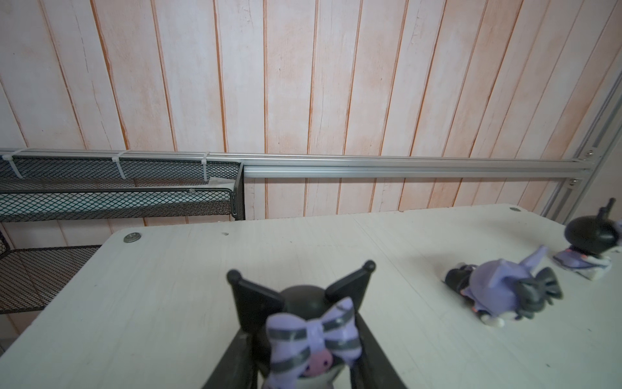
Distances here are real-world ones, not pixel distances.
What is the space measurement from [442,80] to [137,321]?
0.497 m

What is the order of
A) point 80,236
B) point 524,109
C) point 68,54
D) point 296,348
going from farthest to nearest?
point 524,109 → point 80,236 → point 68,54 → point 296,348

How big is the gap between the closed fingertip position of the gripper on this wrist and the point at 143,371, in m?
0.078

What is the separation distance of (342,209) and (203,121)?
0.915 feet

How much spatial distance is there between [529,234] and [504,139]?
1.044 ft

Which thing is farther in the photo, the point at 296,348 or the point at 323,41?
the point at 323,41

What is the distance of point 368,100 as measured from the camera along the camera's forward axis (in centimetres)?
36.9

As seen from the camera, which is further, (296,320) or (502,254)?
(502,254)

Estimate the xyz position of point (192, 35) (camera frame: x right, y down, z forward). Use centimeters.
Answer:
(-15.2, -20.7, 29.4)

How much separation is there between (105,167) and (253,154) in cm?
19.5

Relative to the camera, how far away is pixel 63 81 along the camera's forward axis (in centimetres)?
28.4

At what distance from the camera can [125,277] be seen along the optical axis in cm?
14.8

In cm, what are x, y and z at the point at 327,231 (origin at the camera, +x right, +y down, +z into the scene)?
(2.2, 3.0, 21.3)

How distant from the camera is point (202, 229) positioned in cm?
20.5

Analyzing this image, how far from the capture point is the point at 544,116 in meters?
0.450

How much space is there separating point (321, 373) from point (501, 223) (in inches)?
11.45

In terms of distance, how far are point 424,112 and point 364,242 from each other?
0.316m

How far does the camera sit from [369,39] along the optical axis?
1.106ft

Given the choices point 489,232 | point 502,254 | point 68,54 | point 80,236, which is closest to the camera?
point 502,254

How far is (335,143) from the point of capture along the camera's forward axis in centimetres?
38.2

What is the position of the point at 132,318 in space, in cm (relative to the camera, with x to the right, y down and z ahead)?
(-9.7, 6.2, 12.1)

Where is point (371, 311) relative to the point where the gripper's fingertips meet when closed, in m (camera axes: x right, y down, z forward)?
(0.041, 0.015, 0.041)

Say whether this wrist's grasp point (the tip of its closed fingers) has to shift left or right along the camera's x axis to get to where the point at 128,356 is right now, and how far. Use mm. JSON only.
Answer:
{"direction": "left", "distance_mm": 85}

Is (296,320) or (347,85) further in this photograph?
(347,85)

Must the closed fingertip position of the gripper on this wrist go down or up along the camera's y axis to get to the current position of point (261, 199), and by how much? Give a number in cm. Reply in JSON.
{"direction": "up", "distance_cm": 4.9}

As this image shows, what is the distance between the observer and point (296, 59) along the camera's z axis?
0.327 meters

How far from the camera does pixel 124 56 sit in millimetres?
287
